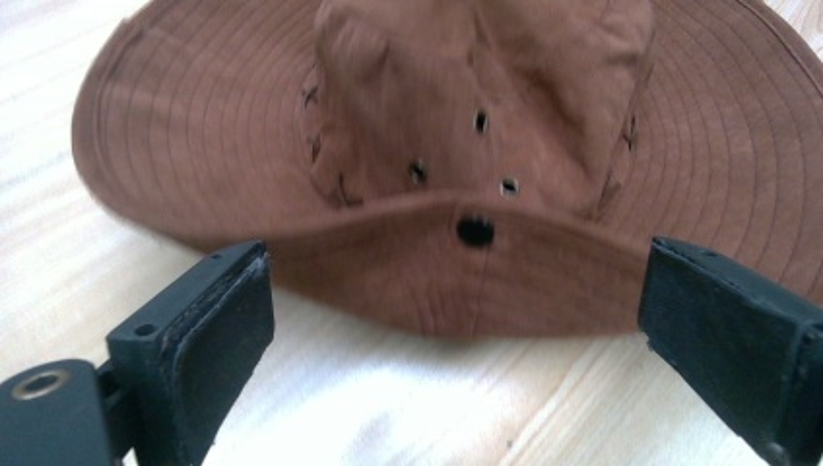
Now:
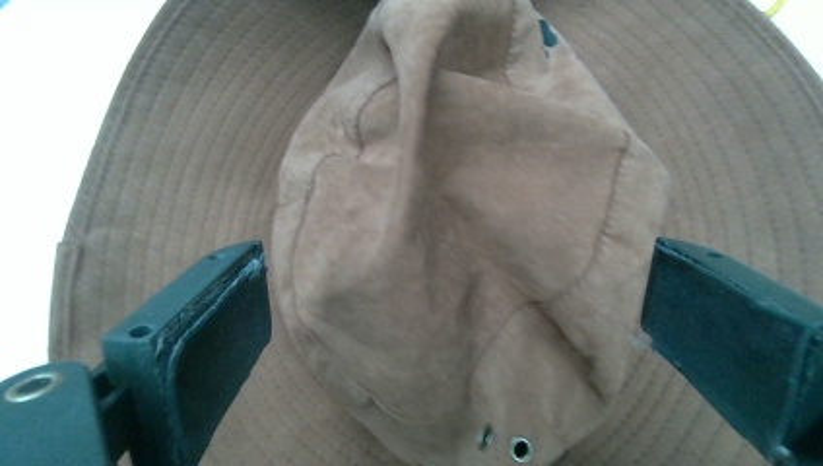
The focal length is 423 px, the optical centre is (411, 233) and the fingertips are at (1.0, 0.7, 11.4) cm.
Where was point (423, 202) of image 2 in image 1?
out of view
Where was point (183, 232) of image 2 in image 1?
[227, 61]
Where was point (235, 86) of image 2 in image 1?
out of view
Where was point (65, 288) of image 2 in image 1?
[116, 48]
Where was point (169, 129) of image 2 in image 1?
out of view
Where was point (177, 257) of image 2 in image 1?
[217, 74]
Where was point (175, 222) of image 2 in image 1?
[223, 54]
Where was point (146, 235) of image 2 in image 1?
[196, 52]
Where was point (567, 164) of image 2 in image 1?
out of view
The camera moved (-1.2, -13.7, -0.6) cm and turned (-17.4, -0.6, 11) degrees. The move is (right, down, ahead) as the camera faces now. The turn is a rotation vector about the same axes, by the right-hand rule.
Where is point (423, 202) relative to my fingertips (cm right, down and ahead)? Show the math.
In image 1: out of view, so can't triangulate
Depth by eye ≈ 13.9 cm
Right of the camera = (x - centre x) * depth / focal length = (423 - 411) * 13.9 / 423 = 0.4 cm
Down from the camera = (y - centre y) * depth / focal length = (202 - 233) * 13.9 / 423 = -1.0 cm
Offset = (right, down, depth) - fingertips = (0.4, -1.0, 13.9) - (1.0, 0.7, 11.4) = (-0.6, -1.7, 2.5) cm
Would the fingertips close on that exact spot? no
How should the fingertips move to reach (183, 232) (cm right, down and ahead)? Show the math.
In image 1: (227, 61)
Lens distortion: small
Without the rotation = (227, 61) rotated by (17.4, 0.6, -11) degrees = (151, -64)
Parallax in y = -64 - 232 = -296 px
Pixels from centre = -64 - 233 = -297 px
Depth = (focal length * move down - pixels from centre * move ahead) / parallax = (423 * (-13.7) - (-297) * (-0.6)) / (-296) = (-5795.1 - 178.2) / (-296) = -5973.3 / (-296) = 20.2 cm
Right of the camera = (x - centre x) * depth / focal length = (183 - 411) * 20.2 / 423 = -10.9 cm
Down from the camera = (y - centre y) * depth / focal length = (232 - 233) * 20.2 / 423 = 0.0 cm
Offset = (right, down, depth) - fingertips = (-10.9, 0.0, 20.2) - (1.0, 0.7, 11.4) = (-11.9, -0.7, 8.8) cm
Would the fingertips close on that exact spot? no
